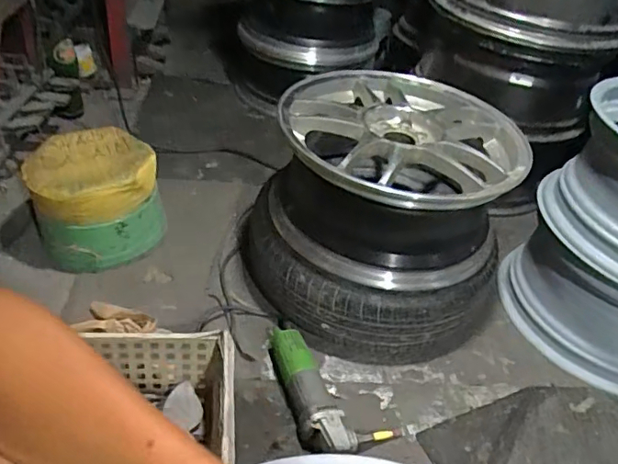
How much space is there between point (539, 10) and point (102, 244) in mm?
1057

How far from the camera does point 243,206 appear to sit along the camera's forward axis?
4.238 ft

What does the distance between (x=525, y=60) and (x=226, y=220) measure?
77.3 cm

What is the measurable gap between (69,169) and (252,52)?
2.978ft

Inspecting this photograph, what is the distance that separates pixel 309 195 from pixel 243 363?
31.9 cm

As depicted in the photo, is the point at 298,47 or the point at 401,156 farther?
the point at 298,47

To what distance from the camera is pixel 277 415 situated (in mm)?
859

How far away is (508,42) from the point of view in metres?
1.176

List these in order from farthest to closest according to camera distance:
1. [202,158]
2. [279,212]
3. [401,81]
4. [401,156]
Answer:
[202,158] → [401,81] → [279,212] → [401,156]

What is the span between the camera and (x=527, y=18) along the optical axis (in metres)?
1.170

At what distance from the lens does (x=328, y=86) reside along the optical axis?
1145 millimetres

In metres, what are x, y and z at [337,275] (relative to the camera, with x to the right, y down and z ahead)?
(0.050, 0.076, 0.919)

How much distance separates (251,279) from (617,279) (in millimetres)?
703

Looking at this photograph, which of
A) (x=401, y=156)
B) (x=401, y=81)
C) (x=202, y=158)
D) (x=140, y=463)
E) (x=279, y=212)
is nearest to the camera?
(x=140, y=463)

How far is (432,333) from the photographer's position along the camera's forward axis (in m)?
0.945

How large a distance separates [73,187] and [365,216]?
54.4cm

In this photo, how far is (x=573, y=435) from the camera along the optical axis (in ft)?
2.972

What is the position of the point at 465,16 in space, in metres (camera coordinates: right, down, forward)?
(0.356, -0.492, 1.197)

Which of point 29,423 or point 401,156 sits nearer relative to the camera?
point 29,423

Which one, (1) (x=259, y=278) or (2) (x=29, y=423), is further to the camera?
(1) (x=259, y=278)

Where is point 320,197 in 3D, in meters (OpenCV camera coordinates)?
(0.021, -0.061, 0.912)

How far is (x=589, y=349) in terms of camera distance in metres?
1.030

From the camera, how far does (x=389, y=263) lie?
3.007 feet
